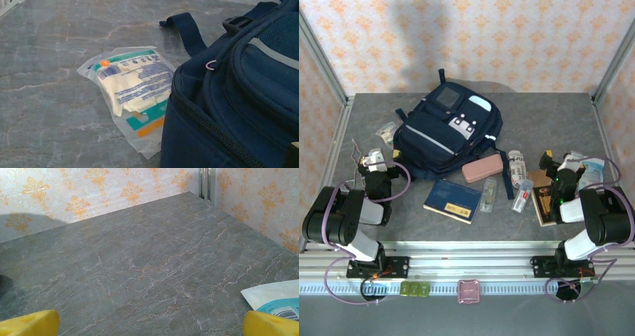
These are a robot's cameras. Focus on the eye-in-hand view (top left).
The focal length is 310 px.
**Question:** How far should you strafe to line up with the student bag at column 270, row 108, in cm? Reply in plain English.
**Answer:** Measured left/right from the fingertips, the student bag at column 270, row 108 sits 8.2 centimeters to the right.

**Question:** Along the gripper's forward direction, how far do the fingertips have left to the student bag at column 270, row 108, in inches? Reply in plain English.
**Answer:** In the pointing direction, the distance still to close between the jaws and the student bag at column 270, row 108 is 3.0 inches.

